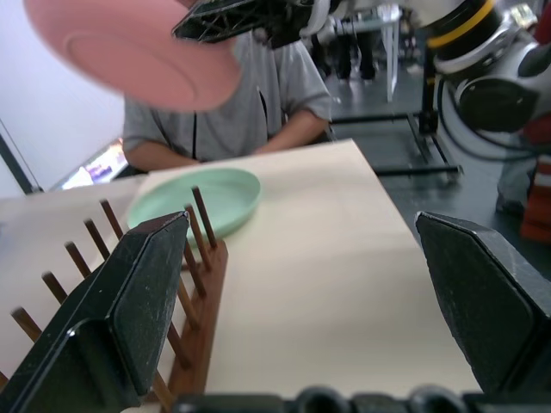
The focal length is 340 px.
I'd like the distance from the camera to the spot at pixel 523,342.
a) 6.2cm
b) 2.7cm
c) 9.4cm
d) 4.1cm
a)
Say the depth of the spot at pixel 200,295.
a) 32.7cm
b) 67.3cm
a)
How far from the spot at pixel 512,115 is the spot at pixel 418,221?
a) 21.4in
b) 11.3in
b)
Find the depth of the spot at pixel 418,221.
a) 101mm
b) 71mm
a)
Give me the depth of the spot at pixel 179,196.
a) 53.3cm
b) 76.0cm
a)
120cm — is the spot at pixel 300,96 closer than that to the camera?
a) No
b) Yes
b)
